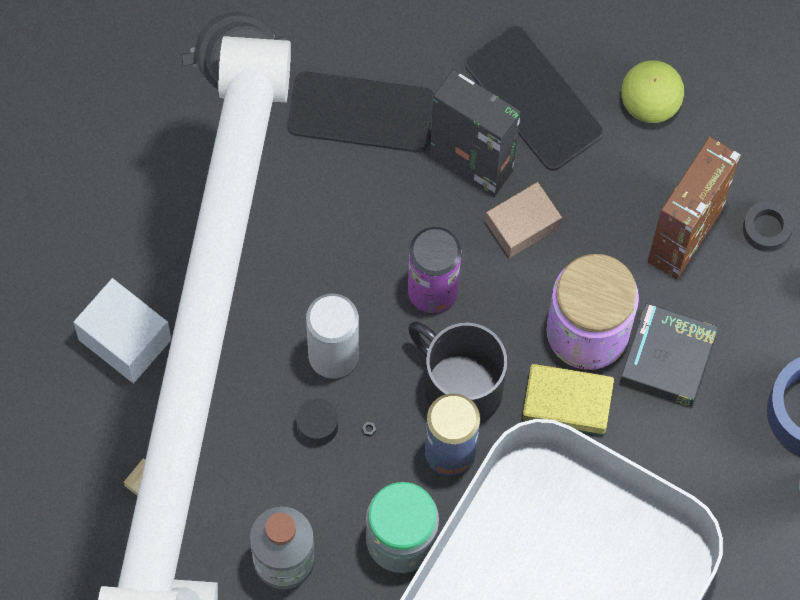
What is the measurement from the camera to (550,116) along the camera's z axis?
131.84 inches

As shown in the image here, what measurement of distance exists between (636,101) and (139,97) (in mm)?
537

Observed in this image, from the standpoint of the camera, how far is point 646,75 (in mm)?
3308

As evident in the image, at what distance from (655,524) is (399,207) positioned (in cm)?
43.8

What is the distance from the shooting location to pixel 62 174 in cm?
333.1

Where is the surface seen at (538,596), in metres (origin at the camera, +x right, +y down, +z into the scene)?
(0.142, 0.305, 3.191)

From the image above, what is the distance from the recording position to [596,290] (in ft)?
10.341

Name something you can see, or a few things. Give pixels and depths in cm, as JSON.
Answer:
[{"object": "can", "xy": [434, 269], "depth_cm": 316.1}]

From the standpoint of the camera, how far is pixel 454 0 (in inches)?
133.80

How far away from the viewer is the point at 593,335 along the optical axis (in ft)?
10.354

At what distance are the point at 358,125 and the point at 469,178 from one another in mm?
134

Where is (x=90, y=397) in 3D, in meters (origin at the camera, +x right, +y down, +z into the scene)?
(-0.325, 0.102, 3.255)

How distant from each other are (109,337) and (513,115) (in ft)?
1.560

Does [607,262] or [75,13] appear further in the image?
[75,13]

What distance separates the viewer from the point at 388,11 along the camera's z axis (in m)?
3.394

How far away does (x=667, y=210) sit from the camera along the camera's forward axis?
3150 millimetres

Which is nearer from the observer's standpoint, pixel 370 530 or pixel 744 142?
pixel 370 530
